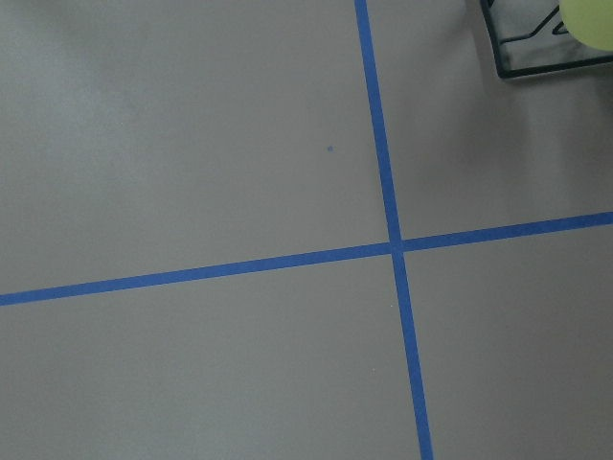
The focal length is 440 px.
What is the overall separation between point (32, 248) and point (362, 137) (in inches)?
12.59

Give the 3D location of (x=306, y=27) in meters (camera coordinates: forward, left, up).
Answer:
(0.390, 0.000, 0.179)

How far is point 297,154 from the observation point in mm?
388

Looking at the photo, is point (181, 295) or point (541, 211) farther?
point (181, 295)

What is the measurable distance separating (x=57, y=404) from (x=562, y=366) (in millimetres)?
443

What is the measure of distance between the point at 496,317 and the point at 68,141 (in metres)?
0.411

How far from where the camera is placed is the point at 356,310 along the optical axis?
14.98 inches

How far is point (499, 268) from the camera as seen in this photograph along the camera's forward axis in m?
0.369

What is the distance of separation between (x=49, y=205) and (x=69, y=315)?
0.340 ft

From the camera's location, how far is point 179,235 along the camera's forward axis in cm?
39.8

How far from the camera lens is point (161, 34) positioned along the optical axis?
1.324ft

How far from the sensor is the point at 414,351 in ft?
1.230

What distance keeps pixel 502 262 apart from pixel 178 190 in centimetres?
28.6

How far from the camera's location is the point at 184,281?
0.397 m

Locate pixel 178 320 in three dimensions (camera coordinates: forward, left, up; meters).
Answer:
(0.397, 0.114, -0.079)

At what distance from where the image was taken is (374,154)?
0.381 m

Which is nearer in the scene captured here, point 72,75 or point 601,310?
point 601,310

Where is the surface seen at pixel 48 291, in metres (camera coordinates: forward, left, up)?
(0.410, 0.238, -0.055)

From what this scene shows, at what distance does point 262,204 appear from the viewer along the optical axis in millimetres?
390

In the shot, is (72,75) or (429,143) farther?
(72,75)

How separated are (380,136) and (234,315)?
0.201 meters
